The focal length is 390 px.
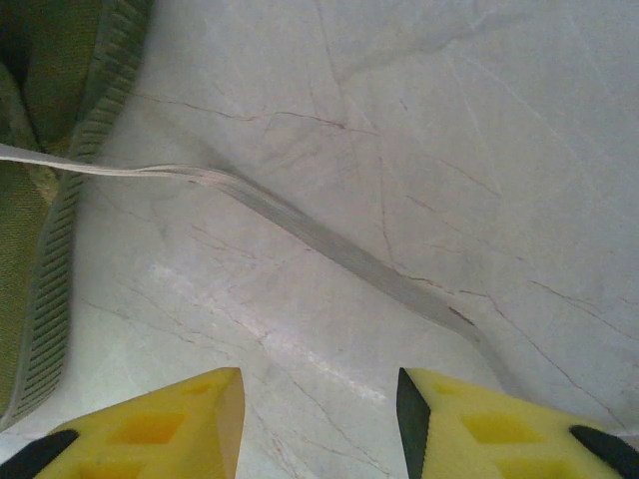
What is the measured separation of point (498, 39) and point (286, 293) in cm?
12.0

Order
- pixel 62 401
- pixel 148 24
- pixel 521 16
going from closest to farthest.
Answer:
pixel 521 16 → pixel 148 24 → pixel 62 401

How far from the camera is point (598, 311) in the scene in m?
0.135

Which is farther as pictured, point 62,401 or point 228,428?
point 62,401

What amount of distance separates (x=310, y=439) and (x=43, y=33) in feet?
0.595

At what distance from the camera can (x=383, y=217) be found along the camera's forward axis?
0.485ft

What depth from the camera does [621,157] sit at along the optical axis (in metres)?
0.127

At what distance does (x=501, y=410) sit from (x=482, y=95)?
0.106m

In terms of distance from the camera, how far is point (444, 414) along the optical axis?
0.224ft

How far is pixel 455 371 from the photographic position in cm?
15.0

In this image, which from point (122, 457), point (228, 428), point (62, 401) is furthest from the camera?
point (62, 401)

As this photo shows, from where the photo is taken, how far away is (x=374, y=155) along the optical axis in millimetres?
145

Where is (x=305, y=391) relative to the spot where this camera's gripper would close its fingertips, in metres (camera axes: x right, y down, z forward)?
(-0.006, 0.029, 0.074)

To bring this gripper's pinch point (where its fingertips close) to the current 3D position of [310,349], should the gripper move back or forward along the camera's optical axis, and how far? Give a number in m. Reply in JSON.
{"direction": "forward", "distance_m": 0.070}

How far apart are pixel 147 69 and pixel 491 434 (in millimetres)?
173

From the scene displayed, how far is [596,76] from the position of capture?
0.125 meters

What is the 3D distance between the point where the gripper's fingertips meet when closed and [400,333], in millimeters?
68

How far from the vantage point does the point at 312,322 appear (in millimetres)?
161

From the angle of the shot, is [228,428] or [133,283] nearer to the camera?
[228,428]

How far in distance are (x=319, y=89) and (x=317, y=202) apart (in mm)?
42

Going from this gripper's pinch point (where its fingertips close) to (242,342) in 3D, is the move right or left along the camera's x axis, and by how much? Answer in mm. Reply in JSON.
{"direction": "left", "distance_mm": 33}

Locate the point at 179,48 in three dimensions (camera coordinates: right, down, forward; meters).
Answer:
(-0.055, -0.078, 0.157)

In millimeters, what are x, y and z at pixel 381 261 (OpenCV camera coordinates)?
(26, 8, 151)

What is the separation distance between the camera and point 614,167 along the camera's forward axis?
0.419 feet

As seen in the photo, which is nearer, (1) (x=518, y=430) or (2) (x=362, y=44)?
(1) (x=518, y=430)

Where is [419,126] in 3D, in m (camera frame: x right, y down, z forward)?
(0.038, -0.041, 0.140)

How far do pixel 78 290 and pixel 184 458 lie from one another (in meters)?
0.159
